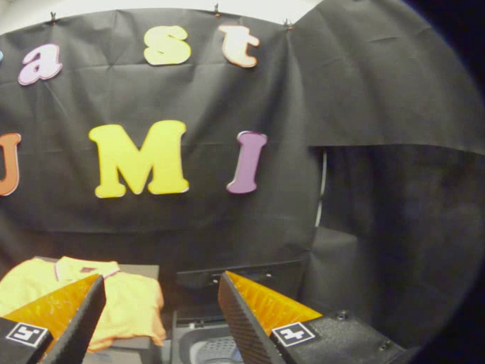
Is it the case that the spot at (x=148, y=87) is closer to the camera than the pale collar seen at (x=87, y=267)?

no

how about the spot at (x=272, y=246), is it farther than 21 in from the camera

yes

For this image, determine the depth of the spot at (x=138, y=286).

0.417 m

